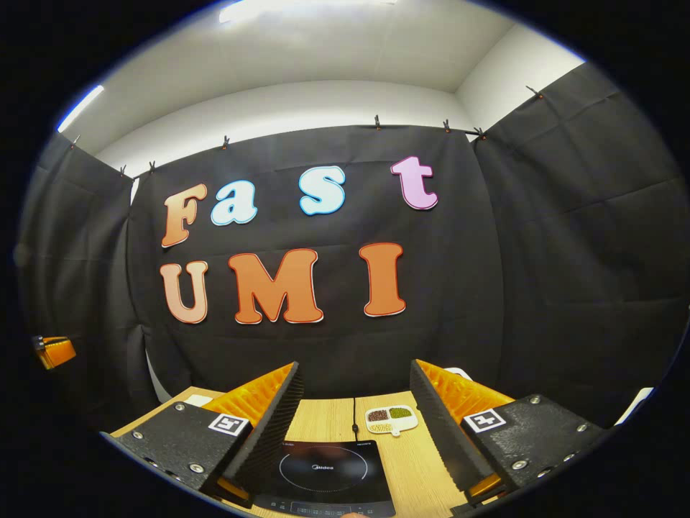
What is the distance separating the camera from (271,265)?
842 mm

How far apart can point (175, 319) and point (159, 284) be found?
0.202 meters

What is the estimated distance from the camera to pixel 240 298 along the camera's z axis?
82.1 cm

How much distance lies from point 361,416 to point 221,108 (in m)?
2.160

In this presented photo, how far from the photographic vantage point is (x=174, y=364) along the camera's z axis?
0.765 meters

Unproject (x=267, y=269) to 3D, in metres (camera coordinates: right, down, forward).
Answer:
(-0.294, 0.044, 0.840)

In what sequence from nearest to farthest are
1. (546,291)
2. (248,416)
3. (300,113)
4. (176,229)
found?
(248,416), (546,291), (176,229), (300,113)

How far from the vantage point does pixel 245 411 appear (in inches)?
3.01

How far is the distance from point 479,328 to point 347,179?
0.893 metres

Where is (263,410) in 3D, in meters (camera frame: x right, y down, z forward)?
(-0.039, 0.080, 0.081)

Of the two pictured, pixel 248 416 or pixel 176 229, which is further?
pixel 176 229

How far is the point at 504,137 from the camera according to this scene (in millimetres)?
754

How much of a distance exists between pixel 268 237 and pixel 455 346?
2.920ft

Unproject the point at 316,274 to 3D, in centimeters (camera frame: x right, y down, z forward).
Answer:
(-10.4, 6.4, 83.4)

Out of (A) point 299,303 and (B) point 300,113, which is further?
(B) point 300,113

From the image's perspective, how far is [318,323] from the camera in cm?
80.5

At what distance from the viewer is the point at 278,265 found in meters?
0.842

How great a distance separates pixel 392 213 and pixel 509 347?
2.708ft

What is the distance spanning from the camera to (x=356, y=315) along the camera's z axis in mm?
808

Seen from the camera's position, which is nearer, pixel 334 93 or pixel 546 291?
pixel 546 291

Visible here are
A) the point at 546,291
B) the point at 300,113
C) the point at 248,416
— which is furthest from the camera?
the point at 300,113

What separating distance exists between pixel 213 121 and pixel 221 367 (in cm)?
169.1

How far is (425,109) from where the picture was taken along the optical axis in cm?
110.3
